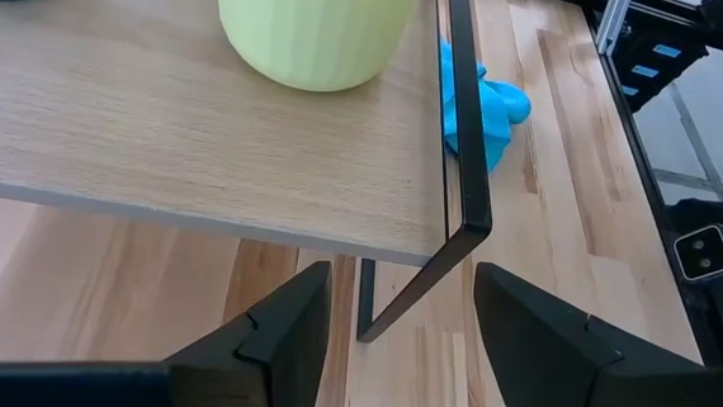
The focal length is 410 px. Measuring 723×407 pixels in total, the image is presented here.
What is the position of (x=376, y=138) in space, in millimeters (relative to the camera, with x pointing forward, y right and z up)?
(190, 7, 30)

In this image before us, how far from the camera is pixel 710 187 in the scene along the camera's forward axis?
1.80 meters

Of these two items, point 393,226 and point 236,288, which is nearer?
point 393,226

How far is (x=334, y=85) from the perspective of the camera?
18.5 centimetres

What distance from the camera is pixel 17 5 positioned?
0.18 meters

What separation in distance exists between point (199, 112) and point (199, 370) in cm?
15.5

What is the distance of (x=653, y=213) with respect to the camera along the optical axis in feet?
1.39

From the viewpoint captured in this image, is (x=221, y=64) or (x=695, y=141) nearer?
(x=221, y=64)

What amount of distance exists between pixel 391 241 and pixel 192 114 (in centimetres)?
9.8

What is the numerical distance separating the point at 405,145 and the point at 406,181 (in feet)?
0.07

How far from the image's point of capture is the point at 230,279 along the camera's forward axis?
28.8cm

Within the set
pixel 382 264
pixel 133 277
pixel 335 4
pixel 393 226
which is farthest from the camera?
pixel 382 264

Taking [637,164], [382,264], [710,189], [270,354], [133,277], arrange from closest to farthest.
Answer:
[270,354] < [133,277] < [382,264] < [637,164] < [710,189]

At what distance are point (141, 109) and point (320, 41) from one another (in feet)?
0.26

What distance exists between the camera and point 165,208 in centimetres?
15.1

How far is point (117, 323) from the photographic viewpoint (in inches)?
10.14

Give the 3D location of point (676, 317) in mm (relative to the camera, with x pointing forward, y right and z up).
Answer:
(361, 288, -104)

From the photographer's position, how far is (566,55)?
531 mm

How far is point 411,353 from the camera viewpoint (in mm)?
291

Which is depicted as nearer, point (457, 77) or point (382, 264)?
point (457, 77)

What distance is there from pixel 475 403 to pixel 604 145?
13.14 inches

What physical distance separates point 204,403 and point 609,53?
0.67 m

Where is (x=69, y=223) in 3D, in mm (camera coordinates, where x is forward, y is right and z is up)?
(281, -198, -14)
